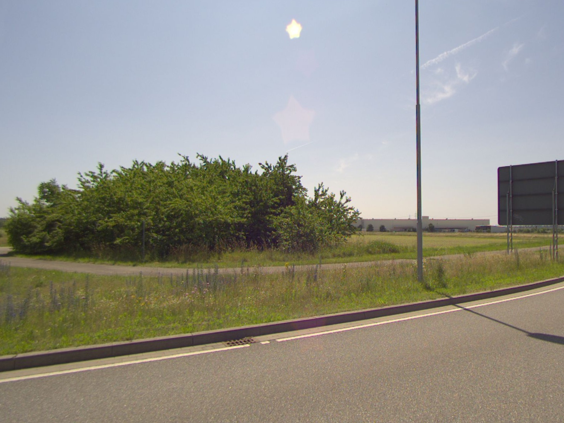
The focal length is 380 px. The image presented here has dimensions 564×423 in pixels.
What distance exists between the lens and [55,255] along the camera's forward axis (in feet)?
88.1

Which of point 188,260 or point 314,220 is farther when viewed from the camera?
point 314,220

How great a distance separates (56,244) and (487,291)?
2961cm

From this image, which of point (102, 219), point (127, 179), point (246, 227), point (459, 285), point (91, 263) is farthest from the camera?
point (127, 179)

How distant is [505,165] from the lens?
19.2m

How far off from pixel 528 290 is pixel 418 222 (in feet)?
10.5

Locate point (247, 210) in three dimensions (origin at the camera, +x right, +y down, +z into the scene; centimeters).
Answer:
(-249, -3, 2870)

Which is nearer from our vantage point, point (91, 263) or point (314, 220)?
point (91, 263)

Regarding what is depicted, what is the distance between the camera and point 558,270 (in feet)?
38.1

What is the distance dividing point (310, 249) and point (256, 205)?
4.89 metres

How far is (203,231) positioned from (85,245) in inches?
471

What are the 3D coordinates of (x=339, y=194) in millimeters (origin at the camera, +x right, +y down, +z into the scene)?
(4245, -1202, 27805)

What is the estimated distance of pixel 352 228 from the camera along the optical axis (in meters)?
27.6

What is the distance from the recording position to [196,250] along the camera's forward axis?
21464 mm

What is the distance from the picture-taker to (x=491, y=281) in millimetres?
9684

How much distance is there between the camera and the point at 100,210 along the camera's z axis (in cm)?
3029

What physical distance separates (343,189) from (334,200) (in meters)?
3.22

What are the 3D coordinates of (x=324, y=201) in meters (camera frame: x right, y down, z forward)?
(3.21, -0.71, 27.95)

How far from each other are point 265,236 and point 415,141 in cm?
1654

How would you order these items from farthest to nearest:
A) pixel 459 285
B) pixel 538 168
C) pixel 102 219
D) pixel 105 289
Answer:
pixel 102 219, pixel 538 168, pixel 105 289, pixel 459 285

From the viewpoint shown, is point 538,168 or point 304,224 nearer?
point 538,168

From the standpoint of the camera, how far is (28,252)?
3079cm

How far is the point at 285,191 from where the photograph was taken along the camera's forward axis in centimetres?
2964
